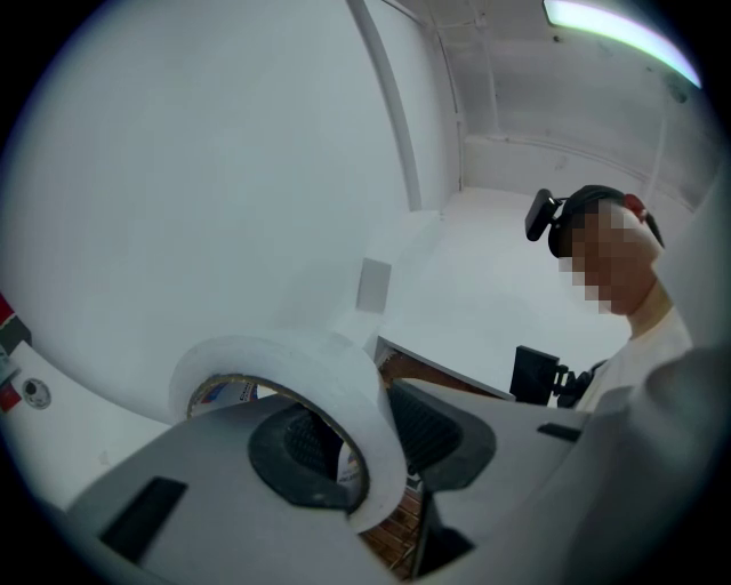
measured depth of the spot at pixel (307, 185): 18.3 inches.
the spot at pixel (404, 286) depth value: 32.4 inches.
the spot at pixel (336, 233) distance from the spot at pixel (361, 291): 12.1 inches.
